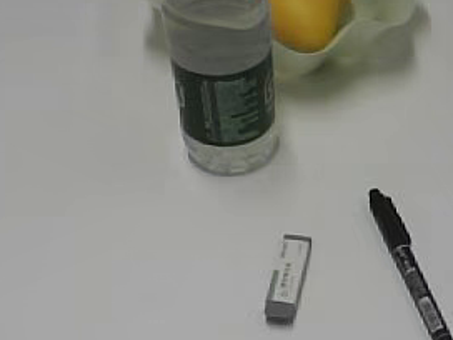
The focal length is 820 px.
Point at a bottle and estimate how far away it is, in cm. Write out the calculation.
Location: (215, 9)
Endpoints: (169, 40), (268, 27)
Span in the image = √((268 - 169)² + (40 - 27)²) = 100 px
True span ≈ 5.5 cm
Depth = focal length · true span / span in the image = 820 · 5.5 / 100 = 45.1 cm
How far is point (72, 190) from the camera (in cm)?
50.1
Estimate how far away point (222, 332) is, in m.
0.43
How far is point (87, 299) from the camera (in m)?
0.45
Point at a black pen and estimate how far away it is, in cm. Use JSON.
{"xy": [393, 230], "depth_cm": 46.5}
